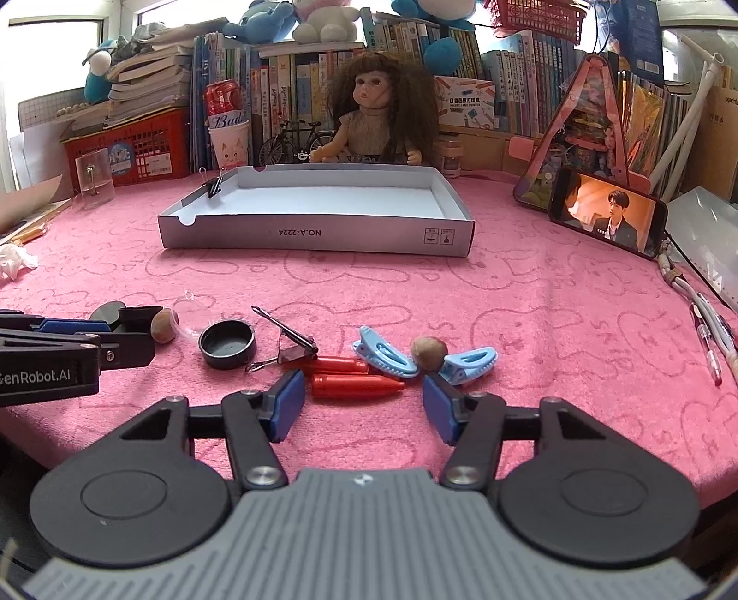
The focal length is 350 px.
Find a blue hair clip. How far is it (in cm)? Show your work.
Position in the image: (372, 346)
Edges: (360, 338), (411, 377)
Size in the image = sqrt((411 - 360)**2 + (377 - 338)**2) = 64 px
Real size ~ 3.4 cm
Distance from the camera = focal length * real size / size in the image = 350 * 3.4 / 64 = 18.6 cm
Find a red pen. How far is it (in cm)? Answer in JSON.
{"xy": [326, 386], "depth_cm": 16.5}
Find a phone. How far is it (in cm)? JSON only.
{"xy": [590, 205], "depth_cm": 37.2}
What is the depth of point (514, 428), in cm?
8.3
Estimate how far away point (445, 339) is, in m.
0.208
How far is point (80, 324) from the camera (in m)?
0.128
